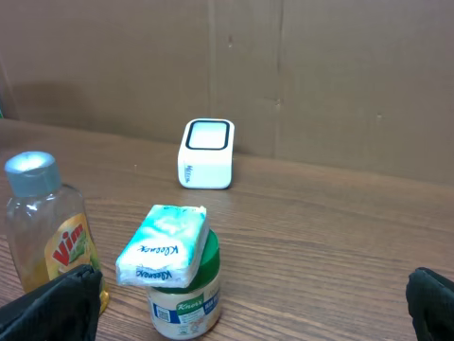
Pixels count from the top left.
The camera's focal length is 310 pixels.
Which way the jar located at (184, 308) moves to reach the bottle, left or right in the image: left.
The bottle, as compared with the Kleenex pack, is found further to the left in the image.
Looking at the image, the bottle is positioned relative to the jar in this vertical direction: up.
